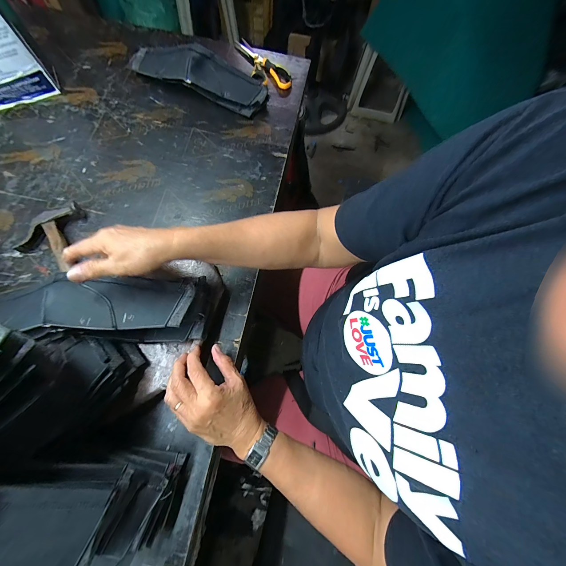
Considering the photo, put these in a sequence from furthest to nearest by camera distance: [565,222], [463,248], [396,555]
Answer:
[396,555], [463,248], [565,222]

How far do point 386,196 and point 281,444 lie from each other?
327 mm

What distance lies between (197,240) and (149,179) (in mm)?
281

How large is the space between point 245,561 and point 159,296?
3.808ft

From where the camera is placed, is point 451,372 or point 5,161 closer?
point 451,372

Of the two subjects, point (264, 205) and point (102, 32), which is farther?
point (102, 32)

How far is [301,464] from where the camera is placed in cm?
32.4

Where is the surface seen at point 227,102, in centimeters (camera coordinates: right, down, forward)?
(-12.2, -39.9, 55.8)

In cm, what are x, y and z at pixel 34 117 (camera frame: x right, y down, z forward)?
(-53.1, -35.4, 54.0)

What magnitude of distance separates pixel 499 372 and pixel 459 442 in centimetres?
6.0

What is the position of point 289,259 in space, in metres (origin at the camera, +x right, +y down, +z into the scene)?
(0.010, -0.034, 0.366)

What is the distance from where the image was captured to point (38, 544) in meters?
0.221

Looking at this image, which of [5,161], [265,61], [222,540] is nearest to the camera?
[5,161]

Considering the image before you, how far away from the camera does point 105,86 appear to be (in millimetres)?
585

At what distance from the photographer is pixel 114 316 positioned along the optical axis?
0.324 metres

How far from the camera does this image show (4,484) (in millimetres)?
221

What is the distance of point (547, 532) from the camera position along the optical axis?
0.452 ft

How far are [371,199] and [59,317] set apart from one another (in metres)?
0.393

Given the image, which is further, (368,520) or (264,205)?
(264,205)

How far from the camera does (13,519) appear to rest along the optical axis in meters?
0.219

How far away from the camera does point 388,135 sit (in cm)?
149.6

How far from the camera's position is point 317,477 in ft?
1.044

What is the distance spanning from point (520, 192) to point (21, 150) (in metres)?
0.786
